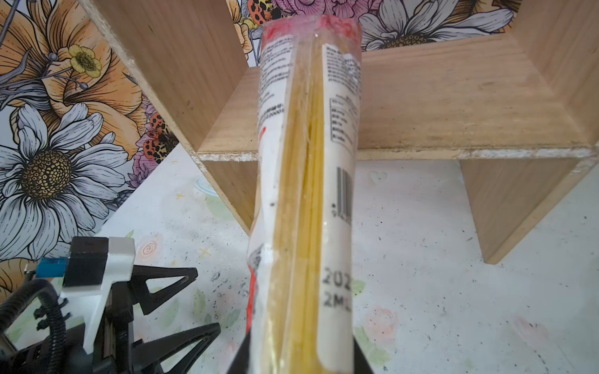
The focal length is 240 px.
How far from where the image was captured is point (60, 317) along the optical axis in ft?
0.64

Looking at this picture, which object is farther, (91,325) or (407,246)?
(407,246)

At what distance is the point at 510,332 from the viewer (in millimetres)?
293

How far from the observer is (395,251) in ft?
1.25

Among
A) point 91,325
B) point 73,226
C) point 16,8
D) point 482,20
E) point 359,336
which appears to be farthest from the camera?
point 73,226

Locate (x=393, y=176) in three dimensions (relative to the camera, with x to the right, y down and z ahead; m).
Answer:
(0.187, -0.018, 0.472)

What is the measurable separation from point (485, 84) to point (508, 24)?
0.25 meters

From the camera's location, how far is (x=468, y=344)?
0.29m

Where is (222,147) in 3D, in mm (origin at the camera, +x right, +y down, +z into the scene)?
(-94, -44, 288)

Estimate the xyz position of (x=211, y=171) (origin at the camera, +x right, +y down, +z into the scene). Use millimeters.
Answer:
(-120, -19, 320)

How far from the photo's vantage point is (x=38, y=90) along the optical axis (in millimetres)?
491

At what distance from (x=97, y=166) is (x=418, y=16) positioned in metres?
0.79

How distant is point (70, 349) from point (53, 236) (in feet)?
1.66

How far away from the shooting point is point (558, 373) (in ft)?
0.86

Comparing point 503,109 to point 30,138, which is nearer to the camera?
point 503,109

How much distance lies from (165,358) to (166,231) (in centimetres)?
35.2

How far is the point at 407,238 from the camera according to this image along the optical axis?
39.1cm

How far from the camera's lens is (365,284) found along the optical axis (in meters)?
0.36

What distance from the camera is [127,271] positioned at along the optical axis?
0.689 feet

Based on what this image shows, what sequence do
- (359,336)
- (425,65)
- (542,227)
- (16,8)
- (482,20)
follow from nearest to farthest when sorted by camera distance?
(425,65)
(359,336)
(542,227)
(482,20)
(16,8)

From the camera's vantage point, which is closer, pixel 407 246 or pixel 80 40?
pixel 407 246

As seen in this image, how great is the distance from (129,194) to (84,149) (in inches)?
6.16

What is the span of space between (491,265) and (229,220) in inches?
17.98
